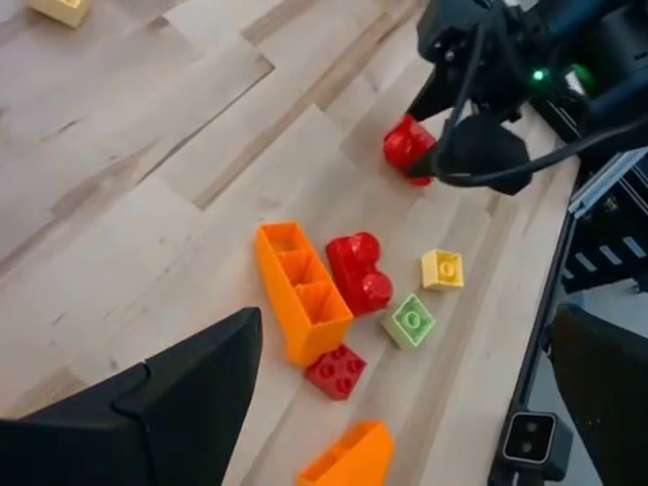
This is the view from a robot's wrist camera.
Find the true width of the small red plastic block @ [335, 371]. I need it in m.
Looks like 0.031 metres.
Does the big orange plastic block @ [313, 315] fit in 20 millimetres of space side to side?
No
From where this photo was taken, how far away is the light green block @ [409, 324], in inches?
The depth is 13.8 inches.
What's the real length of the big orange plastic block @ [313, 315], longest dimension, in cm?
That's around 9.9 centimetres.
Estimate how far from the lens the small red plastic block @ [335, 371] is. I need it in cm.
Its depth is about 30.6 centimetres.
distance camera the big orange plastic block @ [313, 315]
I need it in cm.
I'd say 28.8 centimetres.
